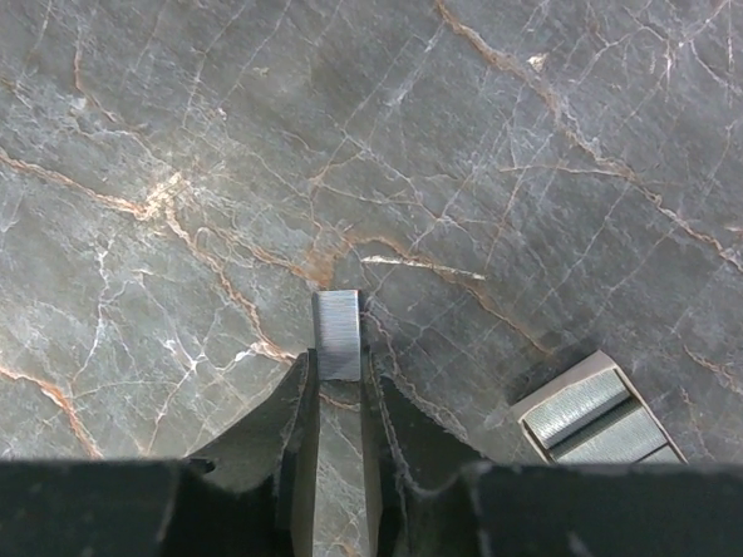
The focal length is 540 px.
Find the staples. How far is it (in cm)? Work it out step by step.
Position in the image: (338, 326)
Opposite edges: (335, 291), (340, 380)
Size in the image = sqrt((340 - 335)**2 + (380 - 291)**2) = 89 px
Actual size ~ 2.5 cm
Depth = focal length * actual size / size in the image = 540 * 2.5 / 89 = 15.2 cm
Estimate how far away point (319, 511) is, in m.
0.16
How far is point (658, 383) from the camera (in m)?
0.15
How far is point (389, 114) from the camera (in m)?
0.14
